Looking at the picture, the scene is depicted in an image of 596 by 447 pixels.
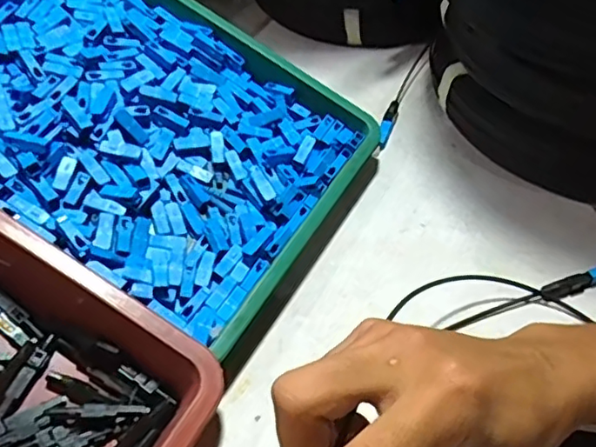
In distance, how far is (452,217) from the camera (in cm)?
42.6

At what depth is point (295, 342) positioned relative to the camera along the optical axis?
1.231ft

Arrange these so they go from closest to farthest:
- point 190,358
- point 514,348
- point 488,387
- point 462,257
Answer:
point 488,387, point 514,348, point 190,358, point 462,257

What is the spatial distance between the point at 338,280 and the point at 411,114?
0.186m

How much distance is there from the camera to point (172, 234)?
1.327 feet

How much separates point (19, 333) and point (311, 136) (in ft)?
0.762

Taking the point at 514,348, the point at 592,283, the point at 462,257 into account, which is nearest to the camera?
the point at 514,348

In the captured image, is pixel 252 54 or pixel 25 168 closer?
pixel 25 168

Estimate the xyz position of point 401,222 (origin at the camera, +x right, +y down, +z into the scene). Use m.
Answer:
(0.077, -0.001, 0.434)

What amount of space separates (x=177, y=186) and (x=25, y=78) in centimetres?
12.5

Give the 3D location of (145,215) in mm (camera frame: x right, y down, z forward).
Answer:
(-97, -5, 404)

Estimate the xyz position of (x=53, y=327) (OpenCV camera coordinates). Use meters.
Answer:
(-0.136, 0.059, 0.357)

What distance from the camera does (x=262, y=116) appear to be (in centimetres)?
45.6

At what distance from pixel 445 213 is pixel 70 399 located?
0.269 meters

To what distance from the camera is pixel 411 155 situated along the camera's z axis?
47.8 centimetres

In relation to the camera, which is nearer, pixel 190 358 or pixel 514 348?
pixel 514 348

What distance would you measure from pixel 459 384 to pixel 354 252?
0.235m

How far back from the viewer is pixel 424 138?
0.489m

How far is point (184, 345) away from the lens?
32.8 centimetres

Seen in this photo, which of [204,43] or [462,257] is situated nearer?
[462,257]

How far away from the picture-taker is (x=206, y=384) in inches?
12.71

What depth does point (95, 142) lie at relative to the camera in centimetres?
41.6

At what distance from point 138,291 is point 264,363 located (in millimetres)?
87
